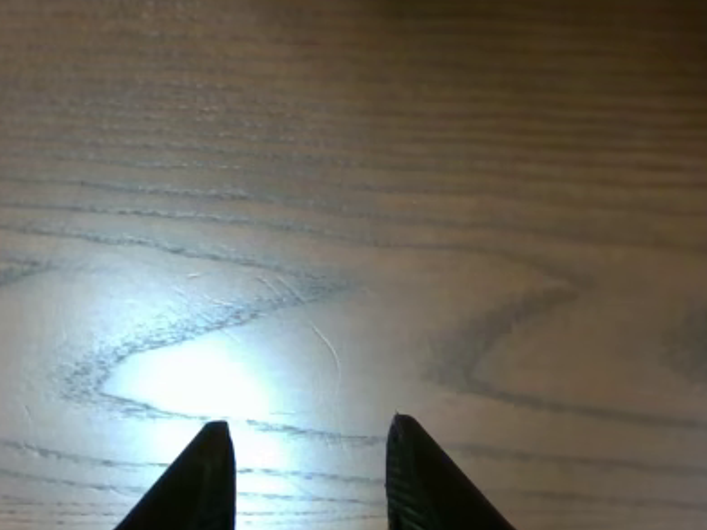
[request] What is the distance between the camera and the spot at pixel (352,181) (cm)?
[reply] Approximately 20.4 centimeters.
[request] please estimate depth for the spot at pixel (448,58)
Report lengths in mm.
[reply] Approximately 197 millimeters.
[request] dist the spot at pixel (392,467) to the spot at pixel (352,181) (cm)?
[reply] Approximately 12.8 centimeters.
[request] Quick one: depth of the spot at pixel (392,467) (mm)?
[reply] Approximately 92 millimeters.
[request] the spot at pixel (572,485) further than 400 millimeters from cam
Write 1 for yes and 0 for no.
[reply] 0
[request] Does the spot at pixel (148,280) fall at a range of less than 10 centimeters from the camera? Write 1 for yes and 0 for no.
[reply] 0
